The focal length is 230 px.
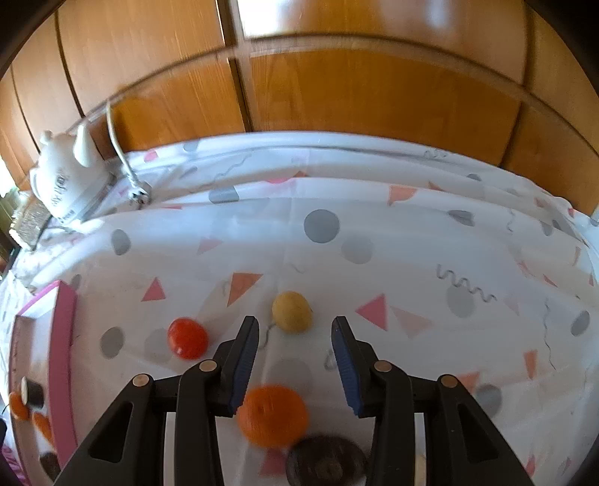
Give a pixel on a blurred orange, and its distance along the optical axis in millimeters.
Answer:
(273, 415), 96 millimeters

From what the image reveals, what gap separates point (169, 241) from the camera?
207 millimetres

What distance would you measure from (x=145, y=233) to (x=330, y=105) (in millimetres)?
262

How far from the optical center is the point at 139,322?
160 millimetres

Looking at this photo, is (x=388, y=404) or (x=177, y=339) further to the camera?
(x=177, y=339)

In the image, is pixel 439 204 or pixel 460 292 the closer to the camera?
pixel 460 292

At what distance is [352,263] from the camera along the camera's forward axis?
18.1cm

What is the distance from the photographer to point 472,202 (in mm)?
170

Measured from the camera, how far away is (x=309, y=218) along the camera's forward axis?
199 millimetres

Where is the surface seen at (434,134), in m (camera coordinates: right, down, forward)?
(0.184, -0.165, 0.229)

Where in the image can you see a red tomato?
(187, 338)

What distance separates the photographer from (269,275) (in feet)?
0.595

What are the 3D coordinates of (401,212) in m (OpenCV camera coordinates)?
(0.094, -0.042, 0.185)

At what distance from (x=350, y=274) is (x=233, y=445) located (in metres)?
0.150

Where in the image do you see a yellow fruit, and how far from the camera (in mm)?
[292,312], 143 mm

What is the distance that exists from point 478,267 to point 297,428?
0.194 m

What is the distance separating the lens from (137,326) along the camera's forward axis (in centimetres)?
15.8

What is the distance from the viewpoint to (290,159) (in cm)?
24.8

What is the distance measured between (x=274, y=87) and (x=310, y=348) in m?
0.291

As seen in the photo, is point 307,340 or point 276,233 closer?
point 307,340
